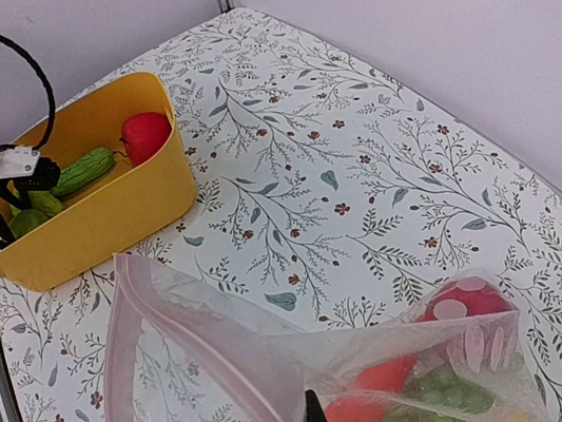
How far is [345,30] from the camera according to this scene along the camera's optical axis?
569 millimetres

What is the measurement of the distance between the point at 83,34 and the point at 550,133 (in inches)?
34.84

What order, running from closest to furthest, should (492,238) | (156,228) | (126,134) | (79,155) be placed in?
(492,238) → (156,228) → (126,134) → (79,155)

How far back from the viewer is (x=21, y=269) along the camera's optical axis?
0.337 meters

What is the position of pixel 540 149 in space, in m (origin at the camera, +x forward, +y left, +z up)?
(0.385, -0.342, 0.084)

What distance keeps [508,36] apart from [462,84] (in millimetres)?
114

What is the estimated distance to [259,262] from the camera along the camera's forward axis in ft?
1.259

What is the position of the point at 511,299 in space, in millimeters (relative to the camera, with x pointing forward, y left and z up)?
(309, -237, -90)

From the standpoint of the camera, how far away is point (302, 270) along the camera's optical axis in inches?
14.60

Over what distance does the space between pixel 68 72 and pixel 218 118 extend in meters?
0.455

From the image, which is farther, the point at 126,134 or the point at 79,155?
the point at 79,155

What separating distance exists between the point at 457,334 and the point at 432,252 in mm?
96

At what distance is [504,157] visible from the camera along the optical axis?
0.411 metres

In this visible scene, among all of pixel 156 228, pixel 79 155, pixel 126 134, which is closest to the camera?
pixel 156 228

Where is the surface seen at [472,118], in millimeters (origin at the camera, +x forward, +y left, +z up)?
(461, -278, 136)

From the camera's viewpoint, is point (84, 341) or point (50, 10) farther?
point (50, 10)

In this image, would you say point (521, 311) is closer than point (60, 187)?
Yes

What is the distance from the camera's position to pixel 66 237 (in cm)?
34.0

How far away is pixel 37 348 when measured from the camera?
35.8 centimetres

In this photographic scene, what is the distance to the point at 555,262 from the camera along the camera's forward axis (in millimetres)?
320

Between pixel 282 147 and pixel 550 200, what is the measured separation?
0.362m

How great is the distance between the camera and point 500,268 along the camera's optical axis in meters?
0.331

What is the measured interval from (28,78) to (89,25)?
178 millimetres
